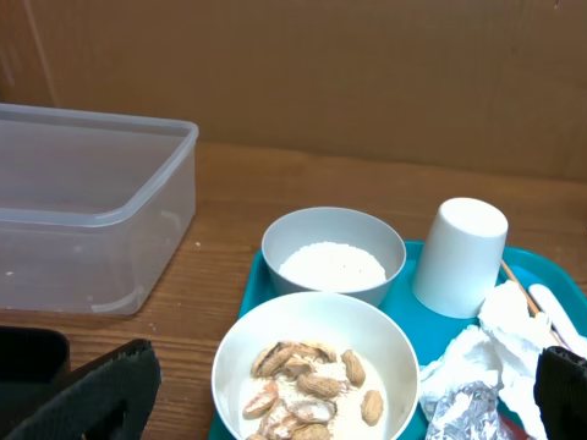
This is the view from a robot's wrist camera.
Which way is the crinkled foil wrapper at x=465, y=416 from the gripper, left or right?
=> right
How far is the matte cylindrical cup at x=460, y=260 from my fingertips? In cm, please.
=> about 23.7 centimeters
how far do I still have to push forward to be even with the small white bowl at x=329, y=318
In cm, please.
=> about 15.2 centimeters
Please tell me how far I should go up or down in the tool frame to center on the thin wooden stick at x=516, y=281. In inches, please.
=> down 5.2 inches
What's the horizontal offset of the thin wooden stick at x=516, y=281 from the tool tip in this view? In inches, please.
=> right 5.9 inches
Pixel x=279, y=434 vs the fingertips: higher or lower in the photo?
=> lower
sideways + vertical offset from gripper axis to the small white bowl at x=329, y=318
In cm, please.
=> left 1.3 centimeters; down 11.4 centimeters
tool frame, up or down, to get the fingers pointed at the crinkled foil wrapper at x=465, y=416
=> down
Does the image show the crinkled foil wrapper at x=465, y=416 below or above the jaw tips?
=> below
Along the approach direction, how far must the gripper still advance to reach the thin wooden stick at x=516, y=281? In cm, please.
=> about 22.4 centimeters
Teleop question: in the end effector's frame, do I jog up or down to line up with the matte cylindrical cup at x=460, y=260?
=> down
